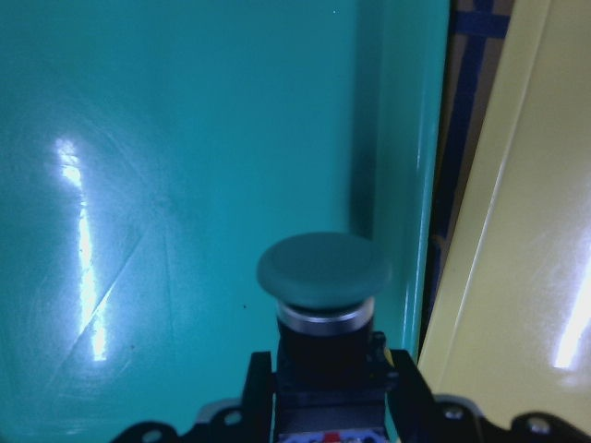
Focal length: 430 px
The green button near (322, 271) sits five centimetres from the gripper's fingertips.
